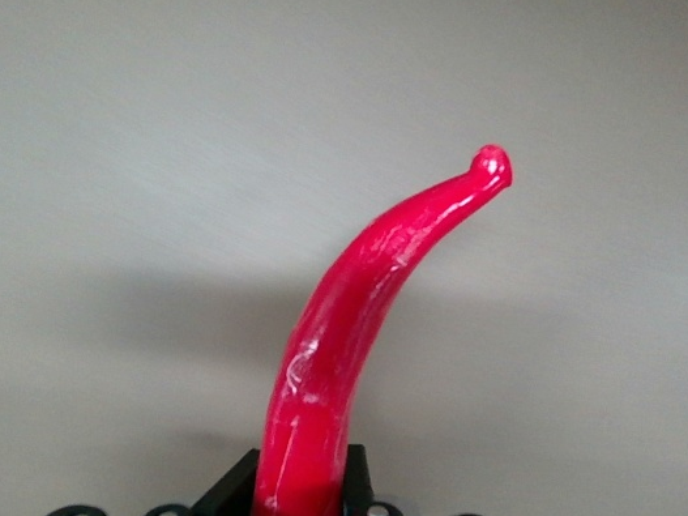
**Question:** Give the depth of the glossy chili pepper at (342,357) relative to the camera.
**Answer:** 13.0 cm

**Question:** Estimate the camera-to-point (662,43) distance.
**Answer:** 21.4 cm

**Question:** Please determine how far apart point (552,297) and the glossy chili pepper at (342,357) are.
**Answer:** 11.8 cm

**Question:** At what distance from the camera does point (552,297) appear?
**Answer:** 20.9 cm

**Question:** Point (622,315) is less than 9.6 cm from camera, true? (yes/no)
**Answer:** No

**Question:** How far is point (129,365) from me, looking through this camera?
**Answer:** 19.4 cm

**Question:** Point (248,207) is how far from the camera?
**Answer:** 19.8 cm

